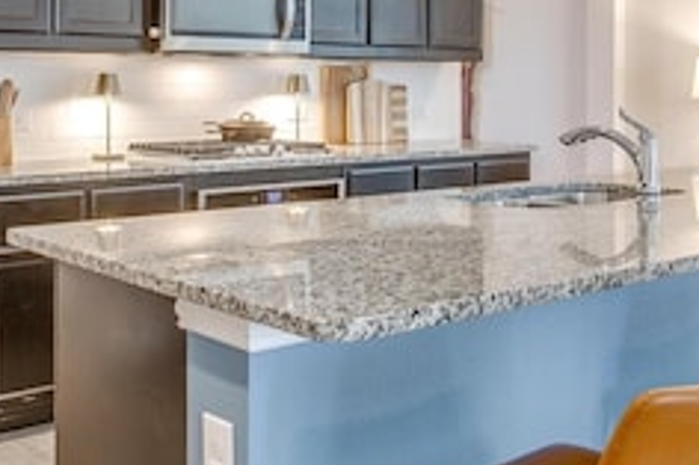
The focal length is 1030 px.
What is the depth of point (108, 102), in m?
4.234
